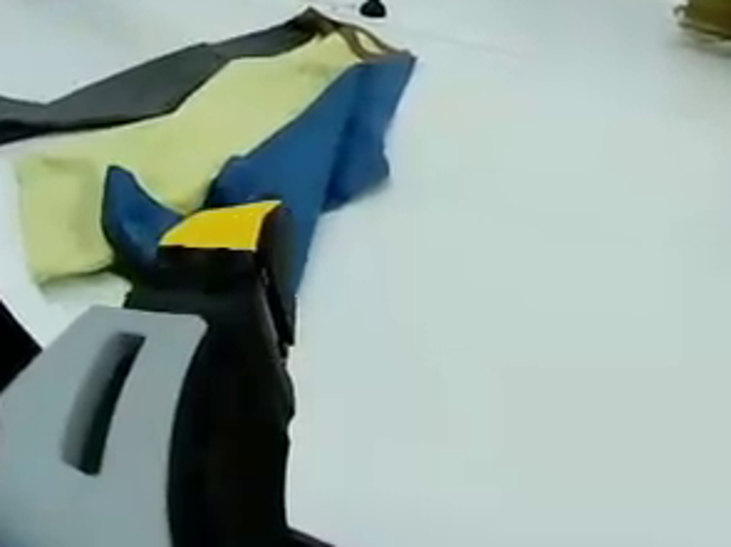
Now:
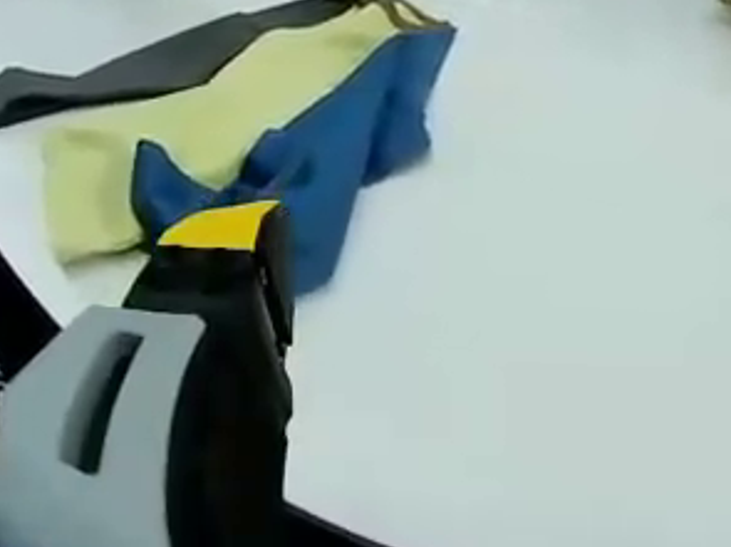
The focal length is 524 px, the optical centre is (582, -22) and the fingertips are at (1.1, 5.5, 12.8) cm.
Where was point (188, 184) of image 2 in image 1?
[157, 209]
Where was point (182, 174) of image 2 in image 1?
[150, 199]
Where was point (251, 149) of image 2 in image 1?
[216, 176]
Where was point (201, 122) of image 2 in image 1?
[169, 149]
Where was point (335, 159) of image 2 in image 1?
[297, 186]
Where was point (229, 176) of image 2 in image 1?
[195, 202]
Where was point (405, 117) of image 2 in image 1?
[364, 145]
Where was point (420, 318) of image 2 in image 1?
[384, 336]
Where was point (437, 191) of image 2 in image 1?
[402, 215]
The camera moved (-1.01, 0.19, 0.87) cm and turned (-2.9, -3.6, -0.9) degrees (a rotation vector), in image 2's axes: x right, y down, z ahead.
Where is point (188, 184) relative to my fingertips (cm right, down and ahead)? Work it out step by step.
In image 1: (157, 209)
Lens distortion: too large to triangulate
Depth by eye ≈ 19.0 cm
Right of the camera ≈ -19.5 cm
Down from the camera ≈ 10.2 cm
Offset = (right, down, depth) - fingertips = (-19.5, 10.2, 19.0) - (1.1, 5.5, 12.8) = (-20.6, 4.7, 6.2) cm
Between the fingers? no
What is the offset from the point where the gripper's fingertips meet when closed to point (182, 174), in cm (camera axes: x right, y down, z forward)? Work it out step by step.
In image 1: (150, 199)
Lens distortion: too large to triangulate
Depth by eye ≈ 19.2 cm
Right of the camera ≈ -20.1 cm
Down from the camera ≈ 9.9 cm
Offset = (right, down, depth) - fingertips = (-20.1, 9.9, 19.2) - (1.1, 5.5, 12.8) = (-21.2, 4.4, 6.4) cm
Between the fingers? no
